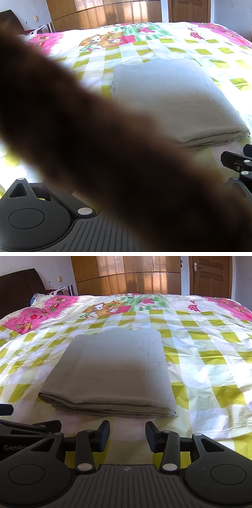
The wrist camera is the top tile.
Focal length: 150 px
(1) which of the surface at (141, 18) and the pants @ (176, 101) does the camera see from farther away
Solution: The surface at (141, 18).
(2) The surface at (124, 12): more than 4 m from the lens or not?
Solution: No.
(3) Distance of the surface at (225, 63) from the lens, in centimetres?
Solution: 35.9 cm.
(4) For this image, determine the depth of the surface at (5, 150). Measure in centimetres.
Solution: 24.0 cm.
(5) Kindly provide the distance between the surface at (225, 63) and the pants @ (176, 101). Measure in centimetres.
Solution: 33.0 cm.
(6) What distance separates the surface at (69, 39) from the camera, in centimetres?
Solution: 81.1 cm.
